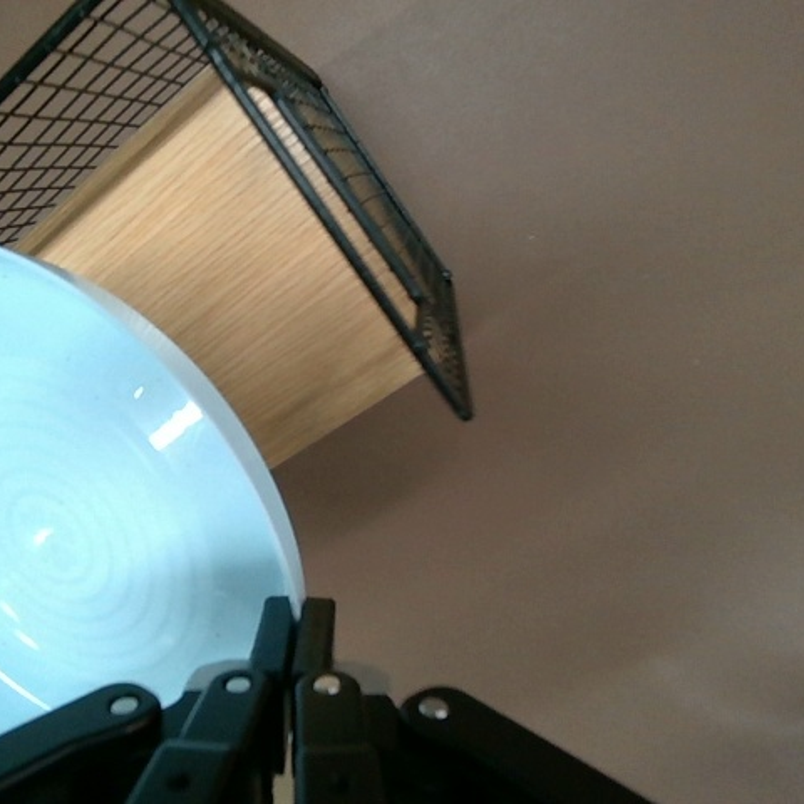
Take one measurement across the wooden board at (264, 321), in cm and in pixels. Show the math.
True span ≈ 15.1 cm
Opposite edges: (113, 157), (351, 416)
Apparent span = √((351 − 113)² + (416 − 157)²) = 352 px
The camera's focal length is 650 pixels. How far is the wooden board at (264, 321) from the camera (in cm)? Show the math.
Distance from the camera = focal length × true span / apparent span = 650 × 15.1 / 352 = 27.9 cm
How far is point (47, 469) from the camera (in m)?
0.192
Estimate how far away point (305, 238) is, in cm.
27.3
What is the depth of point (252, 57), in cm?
23.7
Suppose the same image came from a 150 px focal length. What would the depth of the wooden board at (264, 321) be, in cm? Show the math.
Distance from the camera = focal length × true span / apparent span = 150 × 15.1 / 352 = 6.4 cm
